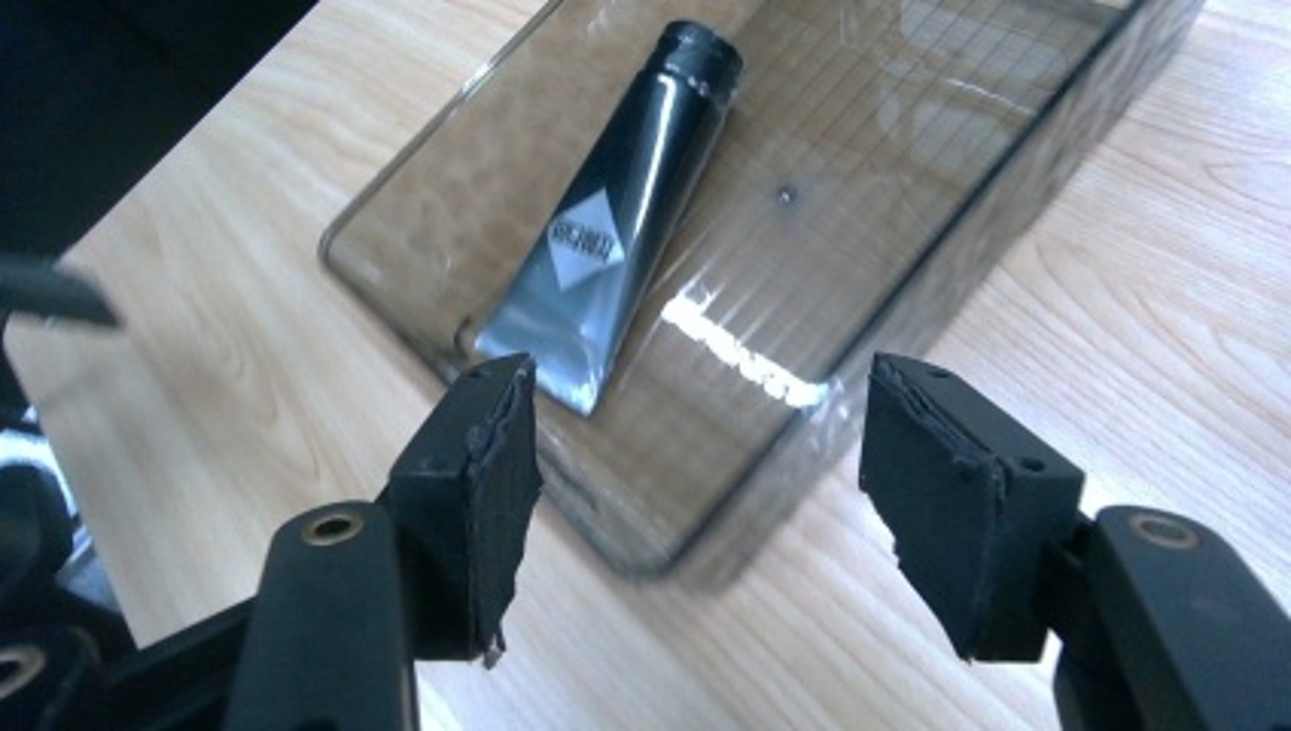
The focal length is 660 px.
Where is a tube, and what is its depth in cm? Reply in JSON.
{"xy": [625, 214], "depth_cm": 23.9}
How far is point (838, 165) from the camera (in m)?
0.25
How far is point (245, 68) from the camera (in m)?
1.09
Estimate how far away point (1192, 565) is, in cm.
6.0
